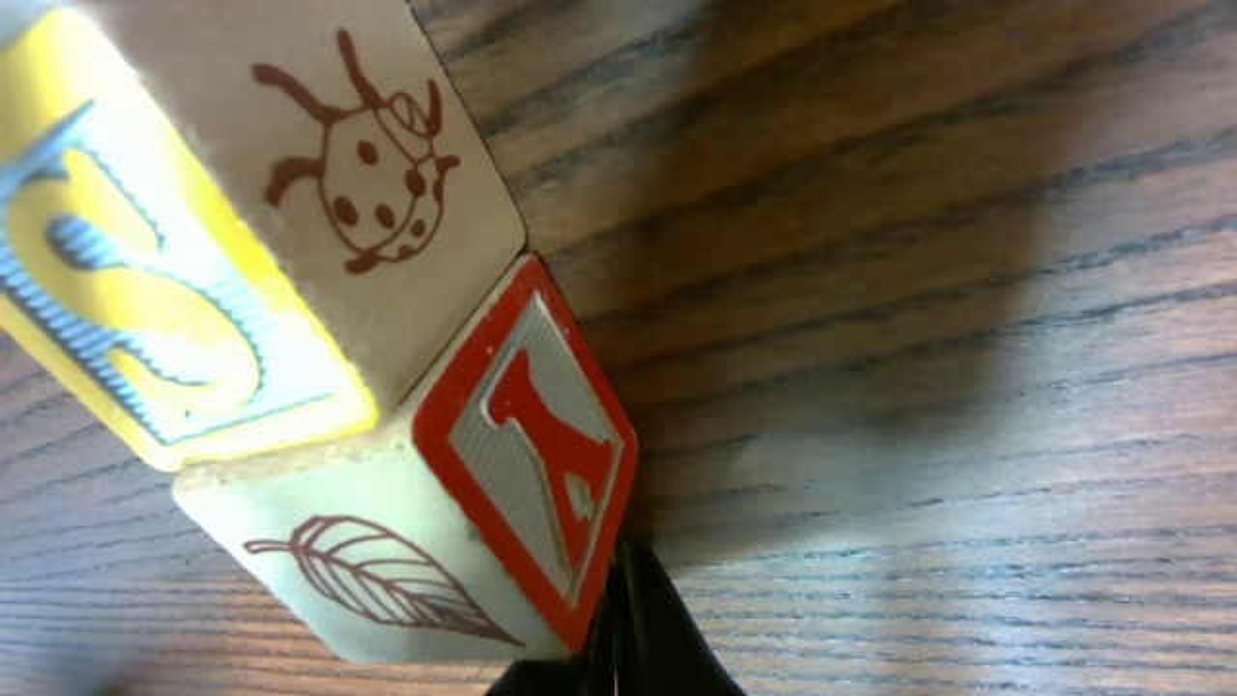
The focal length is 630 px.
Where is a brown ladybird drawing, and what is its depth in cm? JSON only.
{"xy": [383, 215], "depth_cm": 5.0}
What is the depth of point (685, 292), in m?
0.070
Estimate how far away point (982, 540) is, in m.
0.079
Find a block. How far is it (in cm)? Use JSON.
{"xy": [422, 530], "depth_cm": 5.2}
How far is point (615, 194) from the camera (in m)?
0.065
